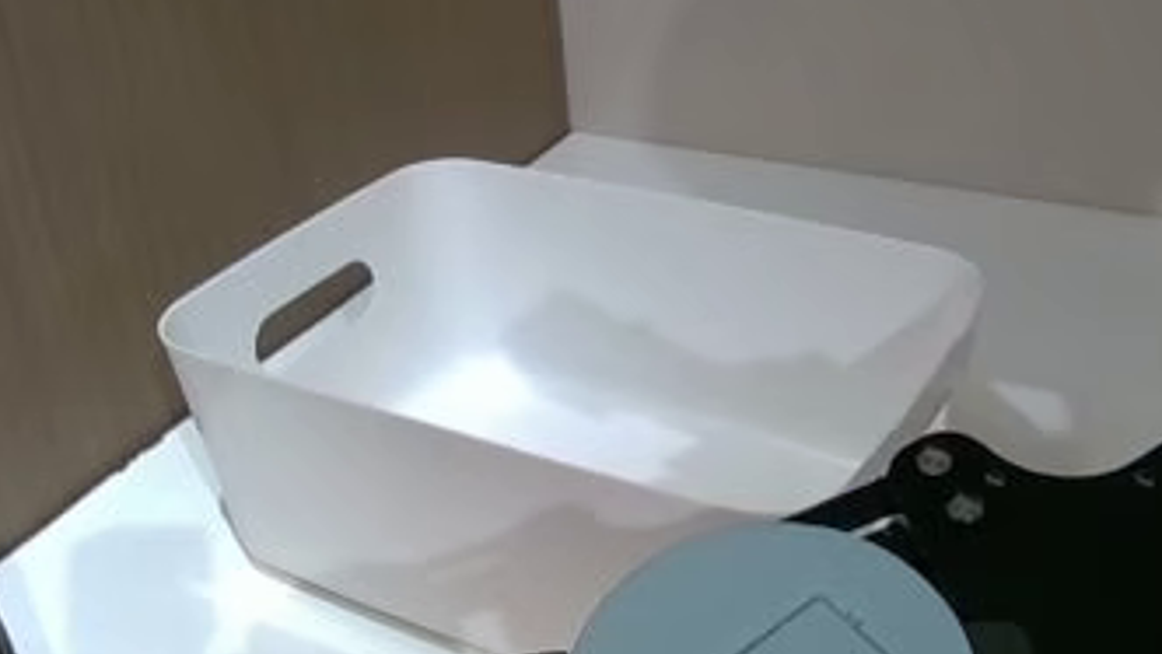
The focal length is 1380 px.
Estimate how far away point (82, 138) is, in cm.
60.2
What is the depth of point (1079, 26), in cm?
77.4
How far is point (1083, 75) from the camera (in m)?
0.786
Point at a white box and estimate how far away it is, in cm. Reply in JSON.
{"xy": [579, 375], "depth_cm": 70.0}
